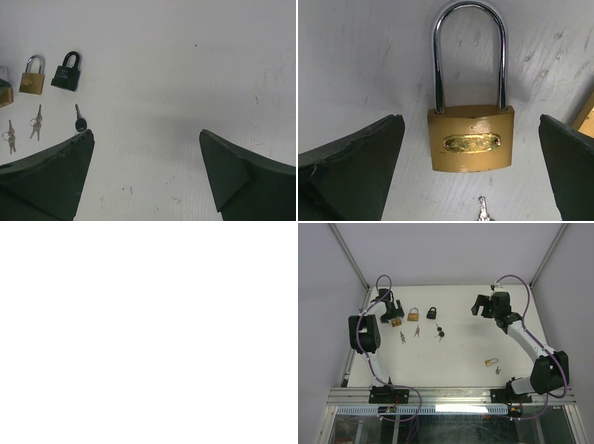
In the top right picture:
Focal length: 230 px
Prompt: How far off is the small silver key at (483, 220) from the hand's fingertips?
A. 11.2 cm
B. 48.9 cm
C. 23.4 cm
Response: A

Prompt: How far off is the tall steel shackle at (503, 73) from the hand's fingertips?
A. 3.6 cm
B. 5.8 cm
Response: A

